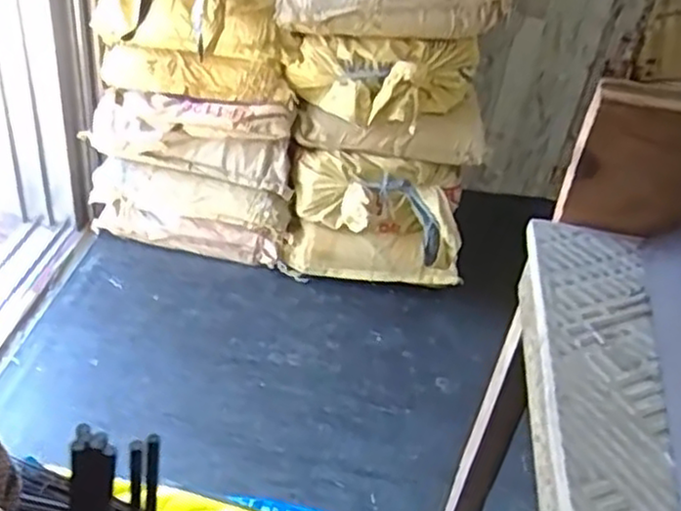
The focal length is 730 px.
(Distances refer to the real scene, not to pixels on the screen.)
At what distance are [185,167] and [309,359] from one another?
0.525m

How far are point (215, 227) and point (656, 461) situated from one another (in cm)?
148.1

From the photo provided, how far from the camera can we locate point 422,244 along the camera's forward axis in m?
1.707

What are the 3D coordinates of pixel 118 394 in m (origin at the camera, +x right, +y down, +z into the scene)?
(-0.438, 0.274, 1.399)

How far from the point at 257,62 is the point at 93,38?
1.234 feet

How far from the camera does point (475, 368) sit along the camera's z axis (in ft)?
5.252

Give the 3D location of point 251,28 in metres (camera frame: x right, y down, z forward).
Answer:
(-0.183, -0.457, 1.514)

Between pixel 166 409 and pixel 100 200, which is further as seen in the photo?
pixel 100 200

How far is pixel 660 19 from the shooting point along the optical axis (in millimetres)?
2119

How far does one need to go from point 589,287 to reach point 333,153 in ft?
3.984

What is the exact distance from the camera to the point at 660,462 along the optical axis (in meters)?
0.352

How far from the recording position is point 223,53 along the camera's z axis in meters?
1.569

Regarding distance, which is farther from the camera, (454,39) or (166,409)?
(454,39)

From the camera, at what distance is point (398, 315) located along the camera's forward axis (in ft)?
5.678

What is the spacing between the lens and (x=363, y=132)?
1.557m

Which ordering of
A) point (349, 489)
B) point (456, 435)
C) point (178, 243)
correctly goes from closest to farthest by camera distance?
point (349, 489) < point (456, 435) < point (178, 243)

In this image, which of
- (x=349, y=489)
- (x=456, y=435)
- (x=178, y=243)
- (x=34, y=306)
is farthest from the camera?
(x=178, y=243)

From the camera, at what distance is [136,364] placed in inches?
57.74

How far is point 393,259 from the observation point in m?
1.745

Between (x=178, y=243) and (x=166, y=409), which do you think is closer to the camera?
(x=166, y=409)

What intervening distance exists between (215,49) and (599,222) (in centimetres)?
119.5

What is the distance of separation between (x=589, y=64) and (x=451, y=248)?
2.764 ft

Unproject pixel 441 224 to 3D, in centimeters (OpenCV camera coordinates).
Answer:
(21.8, -6.6, 163.2)
